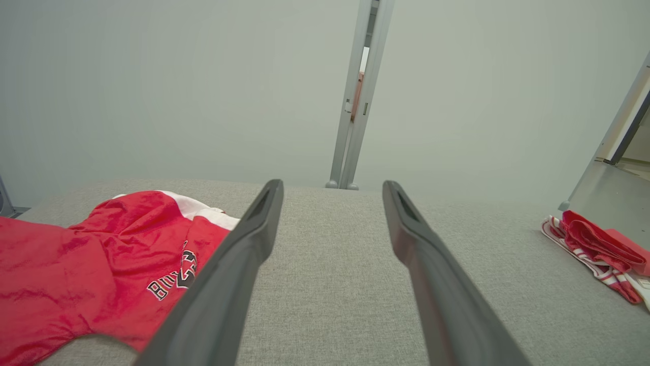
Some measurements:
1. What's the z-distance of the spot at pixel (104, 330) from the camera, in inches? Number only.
6.9
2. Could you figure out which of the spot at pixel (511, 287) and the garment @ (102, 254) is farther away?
spot at pixel (511, 287)
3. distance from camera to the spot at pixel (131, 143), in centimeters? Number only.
68.3
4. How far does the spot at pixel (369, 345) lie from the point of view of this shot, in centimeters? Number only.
21.4
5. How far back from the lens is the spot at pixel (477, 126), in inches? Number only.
31.5
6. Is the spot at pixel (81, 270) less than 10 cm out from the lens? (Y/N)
N.
